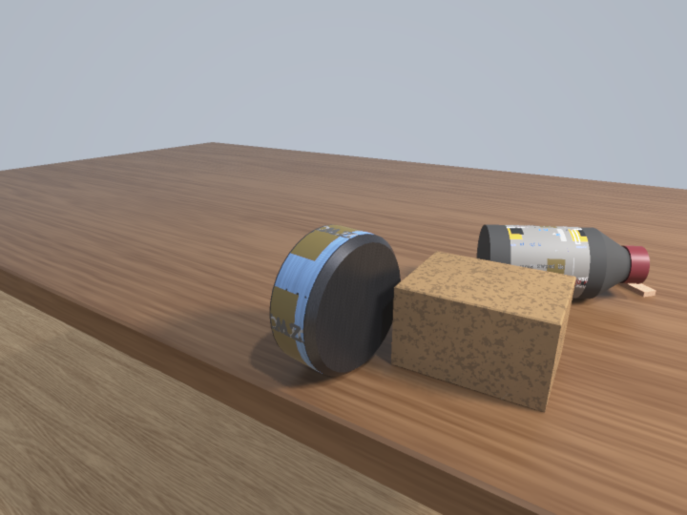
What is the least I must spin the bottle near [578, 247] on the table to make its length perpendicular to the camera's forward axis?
6 deg
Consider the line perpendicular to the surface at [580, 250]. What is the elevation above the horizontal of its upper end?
40 deg
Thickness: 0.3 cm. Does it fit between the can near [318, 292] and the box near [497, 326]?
Yes
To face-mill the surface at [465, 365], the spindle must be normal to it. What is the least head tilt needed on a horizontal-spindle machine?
0 deg
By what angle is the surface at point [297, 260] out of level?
43 deg
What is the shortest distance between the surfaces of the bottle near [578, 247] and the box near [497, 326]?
4.1 cm
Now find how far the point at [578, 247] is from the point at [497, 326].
14.6 cm
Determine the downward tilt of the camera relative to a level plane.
21 deg
